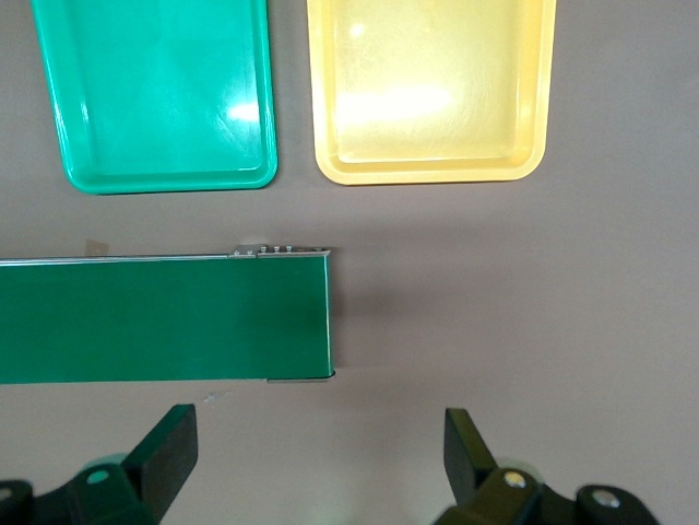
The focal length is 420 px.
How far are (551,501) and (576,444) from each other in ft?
2.02

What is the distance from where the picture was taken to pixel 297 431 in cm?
60.8

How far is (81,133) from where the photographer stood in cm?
50.3

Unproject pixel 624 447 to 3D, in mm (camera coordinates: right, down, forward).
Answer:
(397, 268, 612)

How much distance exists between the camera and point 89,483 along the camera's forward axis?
10.2cm

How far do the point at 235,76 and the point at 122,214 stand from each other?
8.83 inches

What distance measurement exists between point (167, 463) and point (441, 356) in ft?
1.60

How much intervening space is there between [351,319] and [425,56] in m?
0.34

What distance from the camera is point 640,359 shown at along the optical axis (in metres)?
0.58

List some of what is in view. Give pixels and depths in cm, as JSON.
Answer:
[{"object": "long dark green conveyor belt", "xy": [164, 317], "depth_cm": 49.1}, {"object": "green tray", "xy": [164, 93], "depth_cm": 49.7}, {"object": "yellow tray", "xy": [431, 88], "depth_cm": 49.4}]

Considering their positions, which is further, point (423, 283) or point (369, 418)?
point (369, 418)

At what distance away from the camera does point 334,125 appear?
50.3cm

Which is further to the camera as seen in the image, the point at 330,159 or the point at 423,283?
the point at 423,283

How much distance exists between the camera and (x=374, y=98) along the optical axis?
0.50 metres

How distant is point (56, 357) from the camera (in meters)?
0.50

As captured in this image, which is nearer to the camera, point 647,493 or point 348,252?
point 348,252

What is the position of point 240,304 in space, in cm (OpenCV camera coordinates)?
(-12.9, 4.6, 48.7)

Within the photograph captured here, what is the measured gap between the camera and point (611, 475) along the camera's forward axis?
2.045 ft
